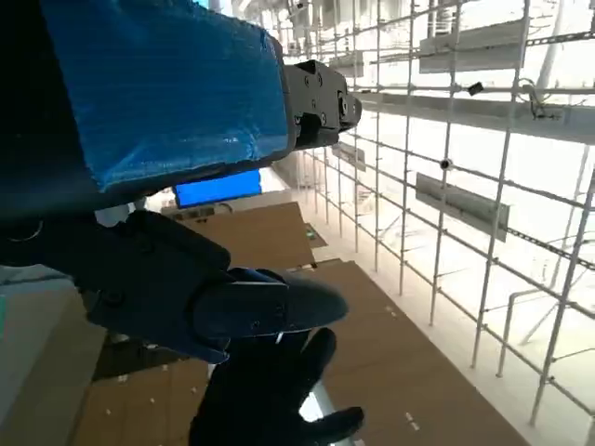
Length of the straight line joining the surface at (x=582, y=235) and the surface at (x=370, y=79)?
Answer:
Straight-line distance, the surface at (x=582, y=235) to the surface at (x=370, y=79): 7.8 feet.
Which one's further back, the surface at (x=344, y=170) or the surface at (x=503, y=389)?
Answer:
Of the surface at (x=344, y=170) and the surface at (x=503, y=389), the one farther from the camera is the surface at (x=344, y=170).
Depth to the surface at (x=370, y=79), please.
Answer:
The surface at (x=370, y=79) has a depth from the camera of 11.9 feet.
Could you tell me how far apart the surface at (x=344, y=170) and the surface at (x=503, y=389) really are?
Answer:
The surface at (x=503, y=389) lies at a distance from the surface at (x=344, y=170) of about 9.5 feet.
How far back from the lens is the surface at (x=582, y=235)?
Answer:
The photo places the surface at (x=582, y=235) at a depth of 6.5 feet.
